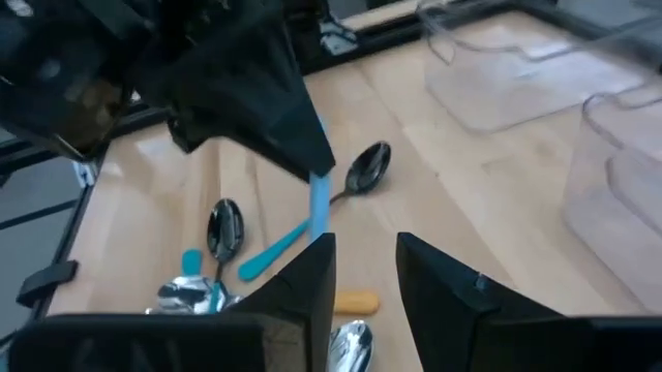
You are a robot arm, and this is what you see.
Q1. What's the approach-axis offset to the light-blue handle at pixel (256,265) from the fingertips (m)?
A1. 0.174 m

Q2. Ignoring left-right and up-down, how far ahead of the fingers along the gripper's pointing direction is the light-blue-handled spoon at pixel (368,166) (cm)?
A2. 24.1 cm

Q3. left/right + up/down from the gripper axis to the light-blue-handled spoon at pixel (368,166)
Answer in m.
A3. 0.027 m right; 0.048 m down

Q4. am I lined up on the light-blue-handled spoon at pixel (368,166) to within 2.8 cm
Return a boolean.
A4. false

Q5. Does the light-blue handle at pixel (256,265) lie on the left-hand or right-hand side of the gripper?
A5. left

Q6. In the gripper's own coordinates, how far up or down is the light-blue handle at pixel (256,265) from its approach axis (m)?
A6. 0.124 m down

